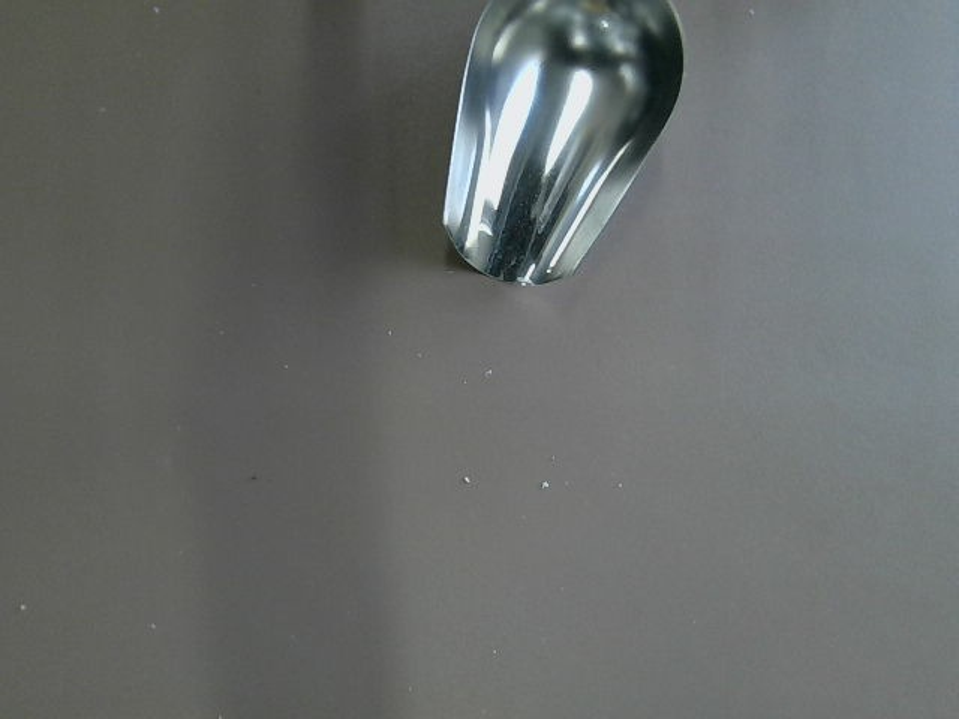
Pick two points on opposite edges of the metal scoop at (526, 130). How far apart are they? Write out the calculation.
Actual size: about 9.1 cm
Opposite edges: (456, 119), (647, 151)
Size in the image = sqrt((647 - 456)^2 + (151 - 119)^2) = 194 px
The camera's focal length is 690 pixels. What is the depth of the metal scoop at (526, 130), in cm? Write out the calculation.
Depth = focal length * actual size / size in the image = 690 * 9.1 / 194 = 32.4 cm
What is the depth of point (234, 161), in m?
0.348
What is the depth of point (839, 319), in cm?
35.5
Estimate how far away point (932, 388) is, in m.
0.356
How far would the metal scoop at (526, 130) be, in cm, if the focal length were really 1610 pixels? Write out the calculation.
Depth = focal length * actual size / size in the image = 1610 * 9.1 / 194 = 75.5 cm
